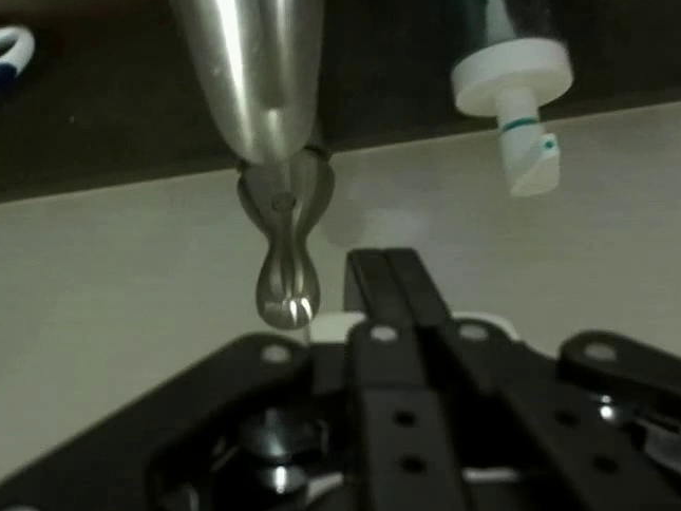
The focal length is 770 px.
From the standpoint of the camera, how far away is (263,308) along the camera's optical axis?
37.1 centimetres

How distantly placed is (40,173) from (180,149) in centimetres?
9.7

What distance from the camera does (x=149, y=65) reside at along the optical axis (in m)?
0.48

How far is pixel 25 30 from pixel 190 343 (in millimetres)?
225

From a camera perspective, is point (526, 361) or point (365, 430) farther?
point (526, 361)

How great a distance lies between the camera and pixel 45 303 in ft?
1.69

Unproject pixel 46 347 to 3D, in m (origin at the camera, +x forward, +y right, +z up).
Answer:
(0.515, -0.202, -0.064)

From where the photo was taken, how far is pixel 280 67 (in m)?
0.20

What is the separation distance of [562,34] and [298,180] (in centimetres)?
18.1

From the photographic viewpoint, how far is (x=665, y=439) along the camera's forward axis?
4.77 inches

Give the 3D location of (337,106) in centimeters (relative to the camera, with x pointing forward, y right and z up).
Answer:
(47.7, -0.3, 9.2)

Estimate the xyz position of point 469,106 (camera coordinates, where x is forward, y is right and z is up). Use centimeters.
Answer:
(41.1, 6.6, 7.8)

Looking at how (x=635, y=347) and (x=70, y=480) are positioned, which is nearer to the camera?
(x=70, y=480)

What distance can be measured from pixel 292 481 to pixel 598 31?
39.2 centimetres

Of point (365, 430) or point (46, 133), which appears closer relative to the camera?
point (365, 430)

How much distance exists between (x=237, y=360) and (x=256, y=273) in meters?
0.39

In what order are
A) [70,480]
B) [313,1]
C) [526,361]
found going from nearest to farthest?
[70,480] → [526,361] → [313,1]

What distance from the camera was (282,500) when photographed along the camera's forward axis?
123mm

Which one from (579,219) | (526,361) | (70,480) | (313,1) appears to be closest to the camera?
(70,480)

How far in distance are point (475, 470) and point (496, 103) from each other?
32.7 centimetres

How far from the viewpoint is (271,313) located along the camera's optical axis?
36.6 cm

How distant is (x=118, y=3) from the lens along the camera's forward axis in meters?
0.47

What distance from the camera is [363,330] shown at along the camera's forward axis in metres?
0.13
